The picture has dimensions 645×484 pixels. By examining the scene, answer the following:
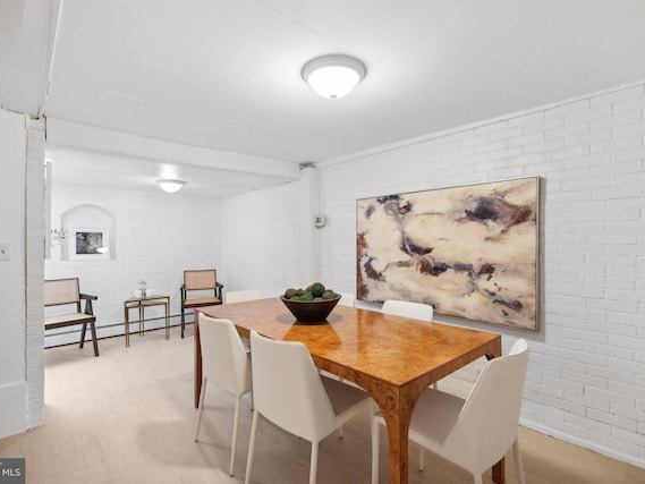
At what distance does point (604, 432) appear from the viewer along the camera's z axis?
7.29ft

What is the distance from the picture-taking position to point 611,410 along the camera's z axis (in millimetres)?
2206

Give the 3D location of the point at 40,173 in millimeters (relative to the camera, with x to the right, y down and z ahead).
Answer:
(-2058, -495, 2407)

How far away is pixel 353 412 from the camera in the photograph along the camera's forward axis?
1782 millimetres

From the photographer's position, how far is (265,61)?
1.82 metres

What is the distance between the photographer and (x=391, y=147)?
3387 millimetres

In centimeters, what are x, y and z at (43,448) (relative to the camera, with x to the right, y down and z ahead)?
(-180, 133, 213)

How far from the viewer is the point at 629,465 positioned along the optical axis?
2119mm

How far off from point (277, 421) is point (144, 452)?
1.08 m

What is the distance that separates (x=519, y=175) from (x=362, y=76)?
145 centimetres

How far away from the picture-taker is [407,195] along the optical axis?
10.6 feet

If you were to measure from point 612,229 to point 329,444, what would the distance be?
225 centimetres

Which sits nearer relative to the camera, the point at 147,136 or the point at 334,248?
the point at 147,136

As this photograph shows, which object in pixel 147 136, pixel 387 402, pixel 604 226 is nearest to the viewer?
pixel 387 402

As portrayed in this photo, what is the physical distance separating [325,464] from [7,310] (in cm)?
237

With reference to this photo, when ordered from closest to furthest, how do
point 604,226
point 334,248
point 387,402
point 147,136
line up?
point 387,402 < point 604,226 < point 147,136 < point 334,248

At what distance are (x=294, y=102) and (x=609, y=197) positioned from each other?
2.12 m

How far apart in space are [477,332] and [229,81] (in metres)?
2.09

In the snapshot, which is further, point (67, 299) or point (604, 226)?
point (67, 299)

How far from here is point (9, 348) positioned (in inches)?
90.6

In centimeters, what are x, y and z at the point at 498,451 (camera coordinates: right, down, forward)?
(74, 89, 148)

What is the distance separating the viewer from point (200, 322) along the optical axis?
2148 mm
